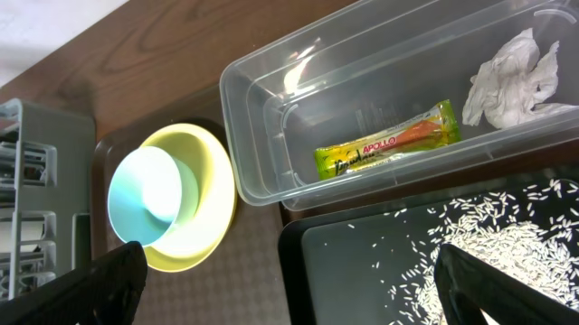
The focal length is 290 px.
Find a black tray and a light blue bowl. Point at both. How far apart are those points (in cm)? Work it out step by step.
Black tray: pixel (338, 294), depth ~ 29.2 cm
Light blue bowl: pixel (154, 190), depth ~ 40.1 cm
Offset in the image plane ~ 25.2 cm
Depth offset = 40.1 - 29.2 = 10.9 cm
Distance = sqrt(offset in the image plane**2 + depth offset**2) = sqrt(25.2**2 + 10.9**2) = 27.5 cm
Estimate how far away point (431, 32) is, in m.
0.289
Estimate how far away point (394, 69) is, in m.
0.306
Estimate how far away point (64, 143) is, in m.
0.436
